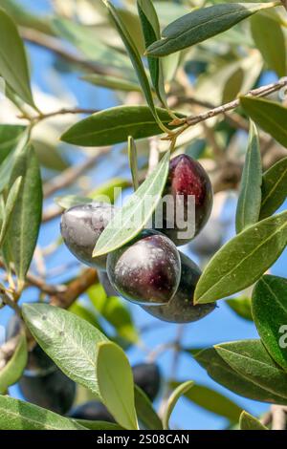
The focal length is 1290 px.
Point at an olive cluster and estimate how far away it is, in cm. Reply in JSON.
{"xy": [151, 248], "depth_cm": 31.1}
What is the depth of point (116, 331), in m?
0.496
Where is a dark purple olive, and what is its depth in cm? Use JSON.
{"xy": [180, 199], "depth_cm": 33.0}
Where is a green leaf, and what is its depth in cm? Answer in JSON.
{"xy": [116, 126], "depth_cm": 35.4}
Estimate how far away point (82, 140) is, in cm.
36.0
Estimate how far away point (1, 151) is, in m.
0.402
